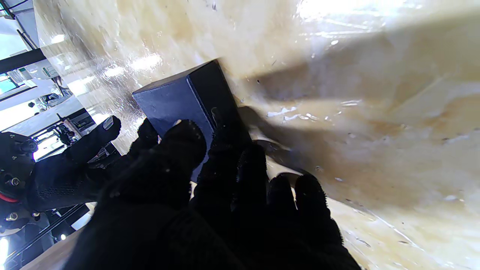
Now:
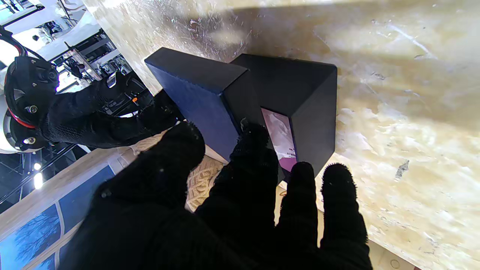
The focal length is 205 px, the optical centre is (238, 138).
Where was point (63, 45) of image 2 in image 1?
[55, 116]
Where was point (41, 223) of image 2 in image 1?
out of view
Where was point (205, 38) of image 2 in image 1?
hidden
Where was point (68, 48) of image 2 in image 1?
[60, 119]
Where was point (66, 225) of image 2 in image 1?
out of view
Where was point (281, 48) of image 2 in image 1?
hidden
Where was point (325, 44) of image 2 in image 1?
hidden
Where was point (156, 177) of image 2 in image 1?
on the gripper
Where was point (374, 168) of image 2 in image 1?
out of view
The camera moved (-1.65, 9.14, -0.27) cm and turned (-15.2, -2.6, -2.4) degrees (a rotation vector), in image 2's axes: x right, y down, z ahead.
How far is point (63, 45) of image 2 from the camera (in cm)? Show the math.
In image 1: (55, 116)
Lens distortion: small
Without the rotation = (55, 116) rotated by (15.2, 2.6, 2.4) degrees = (61, 52)
Parallax in y = 52 - 45 = 7 px, too small to triangulate
Estimated depth ≈ 238.7 cm
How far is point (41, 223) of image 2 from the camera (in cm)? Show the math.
In image 1: out of view, so can't triangulate
Estimated depth ≈ 69.7 cm
